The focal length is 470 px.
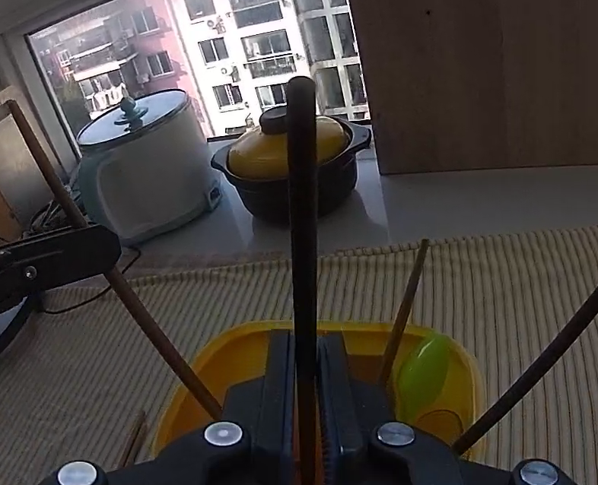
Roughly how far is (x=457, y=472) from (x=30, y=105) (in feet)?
3.016

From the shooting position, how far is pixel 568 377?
1.031 ft

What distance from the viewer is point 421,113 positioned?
0.552 m

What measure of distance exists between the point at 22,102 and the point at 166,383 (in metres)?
0.649

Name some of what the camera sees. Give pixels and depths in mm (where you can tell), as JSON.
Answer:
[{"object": "dark chopstick", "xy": [304, 223]}, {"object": "thin wooden stick", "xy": [407, 299]}, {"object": "green spoon", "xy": [425, 366], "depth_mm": 211}, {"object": "yellow container", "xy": [206, 369]}]

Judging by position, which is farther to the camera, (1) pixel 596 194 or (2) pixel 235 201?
(2) pixel 235 201

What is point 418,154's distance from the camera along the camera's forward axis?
586 mm

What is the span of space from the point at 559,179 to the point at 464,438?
1.535ft

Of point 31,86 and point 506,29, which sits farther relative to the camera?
point 31,86

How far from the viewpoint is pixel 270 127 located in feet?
1.776

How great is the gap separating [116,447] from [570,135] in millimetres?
610

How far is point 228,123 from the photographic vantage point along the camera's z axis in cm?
75.7

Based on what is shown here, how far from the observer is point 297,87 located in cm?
7.3

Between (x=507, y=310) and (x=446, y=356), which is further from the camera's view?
(x=507, y=310)

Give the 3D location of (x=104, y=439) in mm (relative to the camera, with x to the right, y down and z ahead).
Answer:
(-174, 179, 371)

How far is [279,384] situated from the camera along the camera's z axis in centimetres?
9.8

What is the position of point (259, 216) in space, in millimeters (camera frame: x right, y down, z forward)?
(-50, -33, 590)

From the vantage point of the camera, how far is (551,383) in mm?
316
